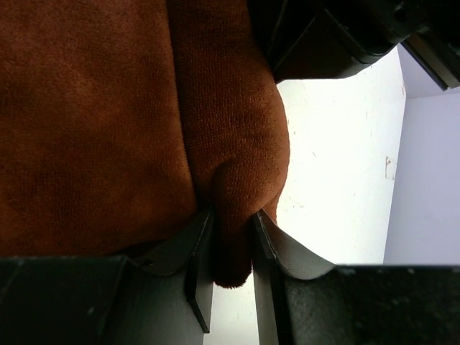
Question: need to line the fingers up with the brown towel located at <142, 118>, which way, left or right?
Answer: left

Question: By how much should the gripper move forward to bring its tips level with the brown towel located at <142, 118>, in mm? Digits only.
Answer: 13

